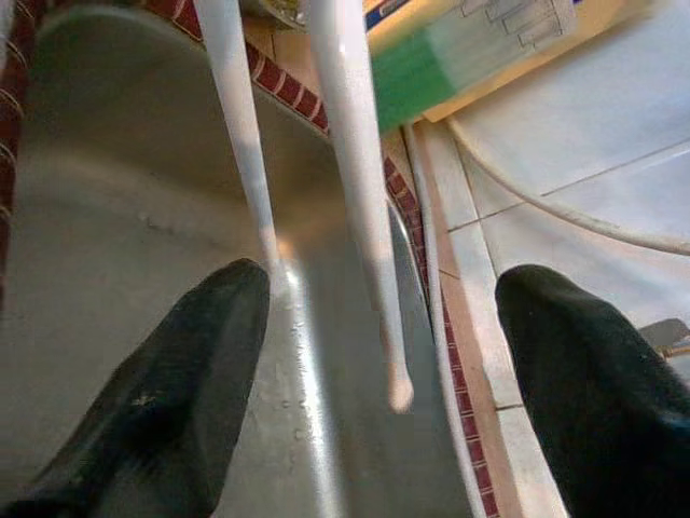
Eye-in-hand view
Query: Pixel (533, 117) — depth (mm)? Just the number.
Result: 441
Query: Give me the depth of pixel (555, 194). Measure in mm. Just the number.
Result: 415
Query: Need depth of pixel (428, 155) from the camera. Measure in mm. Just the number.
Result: 494
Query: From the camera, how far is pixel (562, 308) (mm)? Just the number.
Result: 75
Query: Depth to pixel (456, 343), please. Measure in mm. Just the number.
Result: 391
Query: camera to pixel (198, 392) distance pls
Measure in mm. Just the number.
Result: 61
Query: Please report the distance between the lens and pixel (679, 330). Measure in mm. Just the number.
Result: 291
